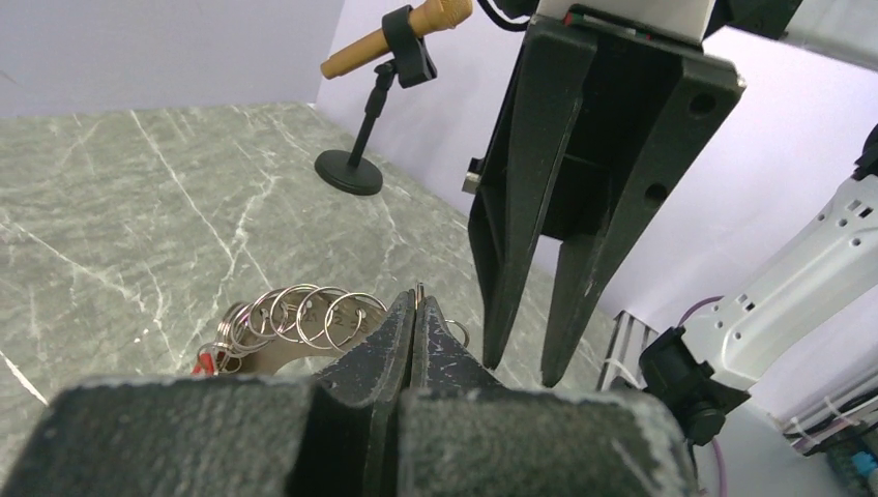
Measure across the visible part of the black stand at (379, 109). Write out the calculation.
True size: about 23.9 cm
Edges: (342, 189), (415, 35)
Apparent size = sqrt((415 - 342)^2 + (189 - 35)^2) = 170 px
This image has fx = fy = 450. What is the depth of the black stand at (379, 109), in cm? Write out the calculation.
Distance = focal length * true size / apparent size = 450 * 23.9 / 170 = 63.3 cm
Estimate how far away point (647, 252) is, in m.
0.709
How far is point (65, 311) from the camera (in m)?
0.351
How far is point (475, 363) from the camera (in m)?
0.090
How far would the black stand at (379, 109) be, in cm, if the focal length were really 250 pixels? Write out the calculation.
Distance = focal length * true size / apparent size = 250 * 23.9 / 170 = 35.1 cm
